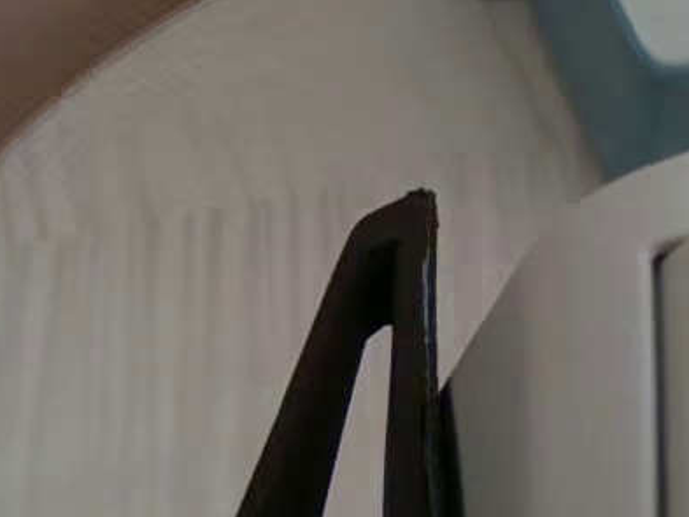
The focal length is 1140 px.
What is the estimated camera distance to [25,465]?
1.307ft

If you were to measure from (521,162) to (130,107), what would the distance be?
159 mm

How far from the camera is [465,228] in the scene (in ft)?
1.418

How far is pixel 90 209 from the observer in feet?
1.471

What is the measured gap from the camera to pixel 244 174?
1.481 feet

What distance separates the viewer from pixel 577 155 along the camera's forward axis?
17.65 inches

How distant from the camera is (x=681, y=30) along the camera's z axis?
1.176ft

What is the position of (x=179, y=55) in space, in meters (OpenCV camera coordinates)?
(-0.067, -0.084, 0.483)

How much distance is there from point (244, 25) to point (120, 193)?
94 millimetres

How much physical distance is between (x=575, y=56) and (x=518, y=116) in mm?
42

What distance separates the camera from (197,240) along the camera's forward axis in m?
0.438

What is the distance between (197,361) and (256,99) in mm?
117

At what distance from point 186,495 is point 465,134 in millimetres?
178

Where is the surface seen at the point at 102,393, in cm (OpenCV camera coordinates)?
(-8.4, 4.8, 41.0)

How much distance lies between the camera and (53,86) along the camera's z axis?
22.96 inches

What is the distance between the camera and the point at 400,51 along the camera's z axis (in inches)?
18.77

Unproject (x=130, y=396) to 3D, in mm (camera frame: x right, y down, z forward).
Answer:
(-74, 49, 408)

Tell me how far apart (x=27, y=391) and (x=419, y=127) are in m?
0.180
